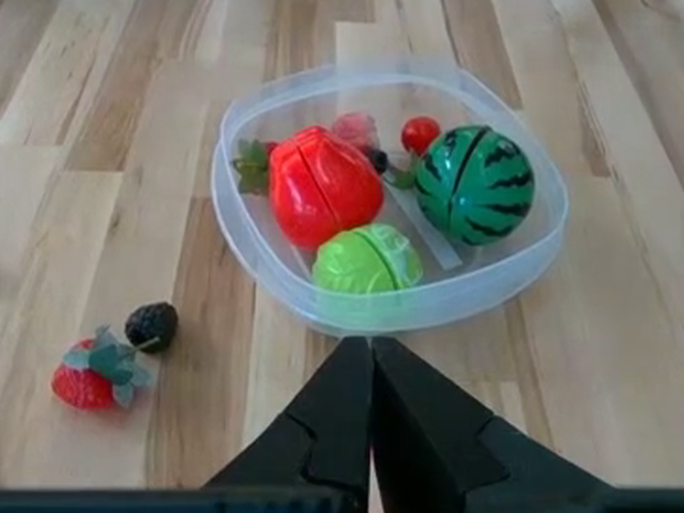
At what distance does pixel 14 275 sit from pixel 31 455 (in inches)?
4.19

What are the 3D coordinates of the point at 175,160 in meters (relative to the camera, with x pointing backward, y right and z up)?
(-0.385, -0.106, 0.061)

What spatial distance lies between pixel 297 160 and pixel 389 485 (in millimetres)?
240

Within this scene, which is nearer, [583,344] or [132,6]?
[583,344]

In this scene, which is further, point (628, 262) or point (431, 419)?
point (628, 262)

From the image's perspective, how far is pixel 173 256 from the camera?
33.7 centimetres

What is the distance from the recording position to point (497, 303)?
29.8cm

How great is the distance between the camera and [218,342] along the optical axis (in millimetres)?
305

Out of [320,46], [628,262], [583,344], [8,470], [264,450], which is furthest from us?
[320,46]

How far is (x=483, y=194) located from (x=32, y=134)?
0.291m

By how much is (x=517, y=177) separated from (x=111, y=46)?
0.328 meters

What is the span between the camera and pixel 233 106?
41.1cm

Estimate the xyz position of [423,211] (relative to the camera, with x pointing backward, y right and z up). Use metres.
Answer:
(-0.325, 0.043, 0.024)

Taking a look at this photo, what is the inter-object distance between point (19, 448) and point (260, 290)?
136 mm

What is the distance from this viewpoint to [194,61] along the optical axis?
45.0 cm

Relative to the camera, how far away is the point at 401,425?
0.079 metres

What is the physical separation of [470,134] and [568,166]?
123mm

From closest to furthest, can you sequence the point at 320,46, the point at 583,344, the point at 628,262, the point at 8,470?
the point at 8,470
the point at 583,344
the point at 628,262
the point at 320,46

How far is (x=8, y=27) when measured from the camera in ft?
1.528

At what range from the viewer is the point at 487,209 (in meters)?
0.301

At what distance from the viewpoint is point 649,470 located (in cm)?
27.7

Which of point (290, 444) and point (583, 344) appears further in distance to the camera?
point (583, 344)

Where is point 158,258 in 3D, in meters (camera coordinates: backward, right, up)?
(-0.336, -0.102, -0.001)
